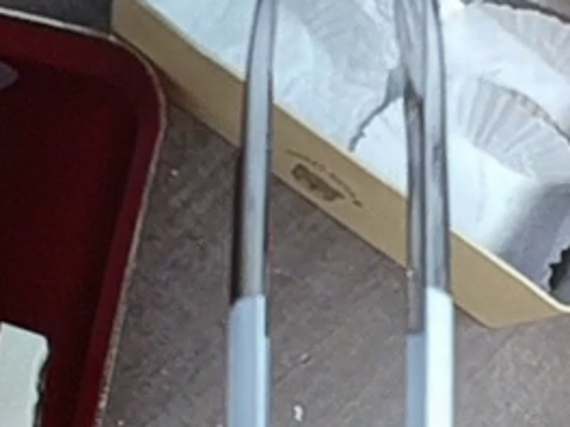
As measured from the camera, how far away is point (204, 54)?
0.702 feet

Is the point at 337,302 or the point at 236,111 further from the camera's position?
the point at 337,302

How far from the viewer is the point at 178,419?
23.4 cm

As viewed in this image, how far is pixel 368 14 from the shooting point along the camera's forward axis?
10.01 inches

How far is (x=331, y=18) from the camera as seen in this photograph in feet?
0.85

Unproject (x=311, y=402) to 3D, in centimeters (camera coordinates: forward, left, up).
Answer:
(24.6, -0.9, -6.5)

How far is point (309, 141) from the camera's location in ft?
0.73

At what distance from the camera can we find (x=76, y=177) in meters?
0.24

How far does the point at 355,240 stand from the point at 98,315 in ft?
0.31

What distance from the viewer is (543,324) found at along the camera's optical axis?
27.5 centimetres

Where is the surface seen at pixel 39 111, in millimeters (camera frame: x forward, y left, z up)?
(244, 86, 35)

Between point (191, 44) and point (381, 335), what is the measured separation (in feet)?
0.40

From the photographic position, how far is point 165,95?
0.26m

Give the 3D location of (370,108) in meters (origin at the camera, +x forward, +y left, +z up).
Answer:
(0.266, -0.031, 0.039)

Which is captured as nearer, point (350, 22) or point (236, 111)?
point (236, 111)

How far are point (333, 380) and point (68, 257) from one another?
100 millimetres

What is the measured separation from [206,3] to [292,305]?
116 millimetres

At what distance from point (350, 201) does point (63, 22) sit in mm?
125

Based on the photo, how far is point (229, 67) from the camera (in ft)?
0.70

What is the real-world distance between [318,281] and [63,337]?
0.297 feet
